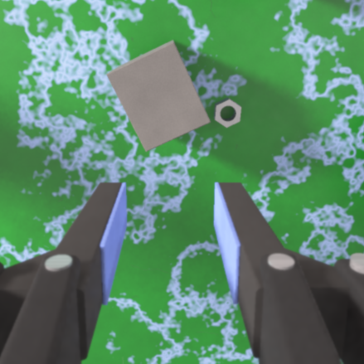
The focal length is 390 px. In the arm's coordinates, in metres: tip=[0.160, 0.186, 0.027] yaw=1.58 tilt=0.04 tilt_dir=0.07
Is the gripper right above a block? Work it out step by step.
Block: pixel (158, 96)
Going straight down, the gripper lands at: (170, 118)
Gap right in the picture ≈ -0.008 m
Gap up in the picture ≈ 0.013 m
Picture right, in the arm's axes = (cos(yaw), sin(yaw)) = (cos(1.58), sin(1.58)) = (-0.009, 1.000)
Picture up, in the arm's axes = (-sin(yaw), cos(yaw)) = (-1.000, -0.009)
Move = gap right * picture right + gap up * picture up = -0.008 * (-0.009, 1.000) + 0.013 * (-1.000, -0.009) = (-0.013, -0.008) m
New position = tip + move = (0.160, 0.186) + (-0.013, -0.008) = (0.147, 0.178) m
Distance to move = sqrt((-0.013)^2 + (-0.008)^2) = 0.015 m
Lined up (within 0.02 m)? 0.015 < 0.02, so yes
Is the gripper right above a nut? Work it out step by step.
Nut: pixel (233, 118)
Going straight down, the gripper lands at: (170, 118)
Gap right in the picture ≈ 0.049 m
Gap up in the picture ≈ -0.012 m
Picture right, in the arm's axes = (cos(yaw), sin(yaw)) = (cos(1.58), sin(1.58)) = (-0.009, 1.000)
Picture up, in the arm's axes = (-sin(yaw), cos(yaw)) = (-1.000, -0.009)
Move = gap right * picture right + gap up * picture up = 0.049 * (-0.009, 1.000) + (-0.012) * (-1.000, -0.009) = (0.012, 0.049) m
New position = tip + move = (0.160, 0.186) + (0.012, 0.049) = (0.172, 0.235) m
Distance to move = sqrt(0.012^2 + 0.049^2) = 0.050 m
Lined up (within 0.02 m)? 0.050 >= 0.02, so no
